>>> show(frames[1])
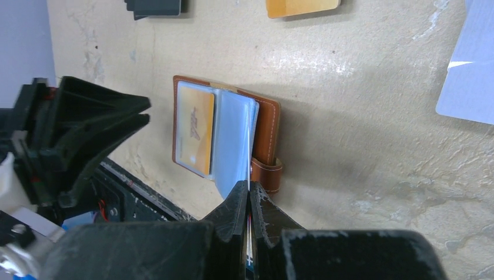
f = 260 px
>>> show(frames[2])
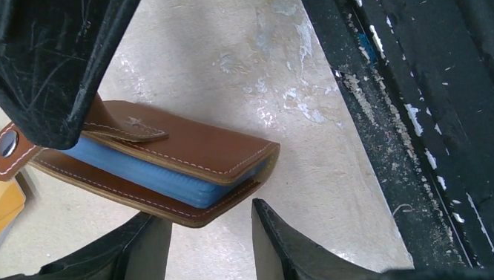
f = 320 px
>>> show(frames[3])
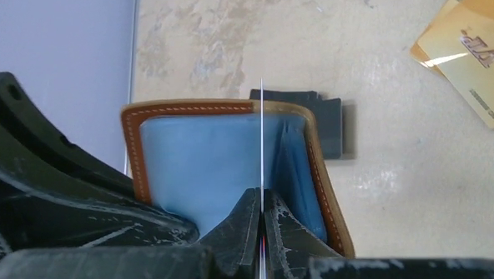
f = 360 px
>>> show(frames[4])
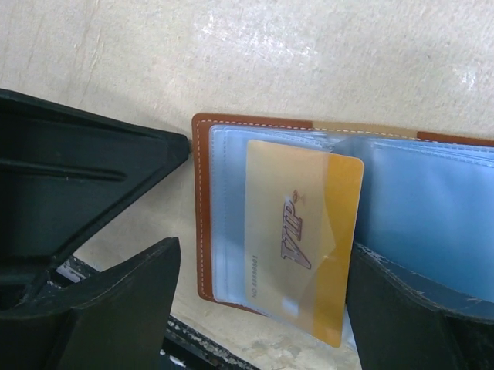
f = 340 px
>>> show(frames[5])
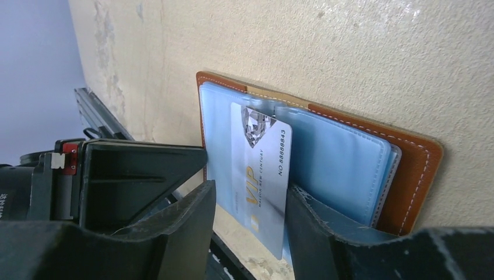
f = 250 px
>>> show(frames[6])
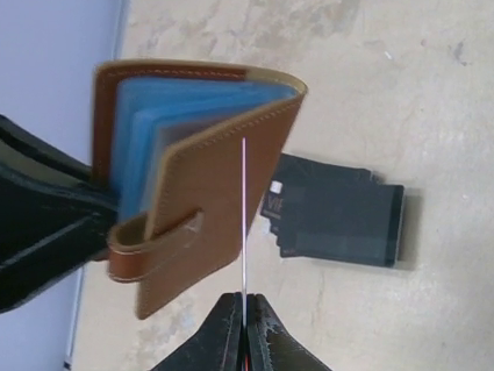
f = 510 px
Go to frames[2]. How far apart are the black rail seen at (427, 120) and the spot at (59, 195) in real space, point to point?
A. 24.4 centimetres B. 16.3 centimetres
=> A
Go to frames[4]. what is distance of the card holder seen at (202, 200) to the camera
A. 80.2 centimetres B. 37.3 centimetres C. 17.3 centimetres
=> C
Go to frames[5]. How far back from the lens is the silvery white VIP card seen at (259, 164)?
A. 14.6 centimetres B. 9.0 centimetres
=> A
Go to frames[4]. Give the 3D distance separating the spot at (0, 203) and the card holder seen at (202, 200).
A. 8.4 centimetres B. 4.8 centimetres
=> A
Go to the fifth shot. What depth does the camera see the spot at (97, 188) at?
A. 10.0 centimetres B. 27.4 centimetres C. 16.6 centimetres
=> C
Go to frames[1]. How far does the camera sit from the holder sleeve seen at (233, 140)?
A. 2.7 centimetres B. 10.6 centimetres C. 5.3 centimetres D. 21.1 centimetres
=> D
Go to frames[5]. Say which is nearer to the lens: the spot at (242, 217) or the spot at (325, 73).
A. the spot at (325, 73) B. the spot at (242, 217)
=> A
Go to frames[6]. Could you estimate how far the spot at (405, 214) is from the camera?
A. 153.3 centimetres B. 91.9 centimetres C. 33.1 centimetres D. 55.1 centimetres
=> C
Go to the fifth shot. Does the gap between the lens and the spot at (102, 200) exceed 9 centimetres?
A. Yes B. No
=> A
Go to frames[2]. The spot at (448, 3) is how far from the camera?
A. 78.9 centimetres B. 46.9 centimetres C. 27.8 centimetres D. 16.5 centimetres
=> D
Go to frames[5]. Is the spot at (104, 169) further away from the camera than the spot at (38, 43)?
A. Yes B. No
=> B
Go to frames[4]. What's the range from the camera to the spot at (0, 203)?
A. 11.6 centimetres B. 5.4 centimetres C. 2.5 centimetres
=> A
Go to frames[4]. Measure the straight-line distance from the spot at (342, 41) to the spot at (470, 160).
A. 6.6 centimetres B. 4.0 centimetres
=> A
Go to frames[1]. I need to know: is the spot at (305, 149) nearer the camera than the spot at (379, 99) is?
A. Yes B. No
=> B
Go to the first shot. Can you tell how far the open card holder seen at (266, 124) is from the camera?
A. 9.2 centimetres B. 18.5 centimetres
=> B
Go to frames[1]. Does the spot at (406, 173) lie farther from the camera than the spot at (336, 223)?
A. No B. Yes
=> A
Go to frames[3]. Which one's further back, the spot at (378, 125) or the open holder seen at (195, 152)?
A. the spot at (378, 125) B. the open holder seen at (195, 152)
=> A
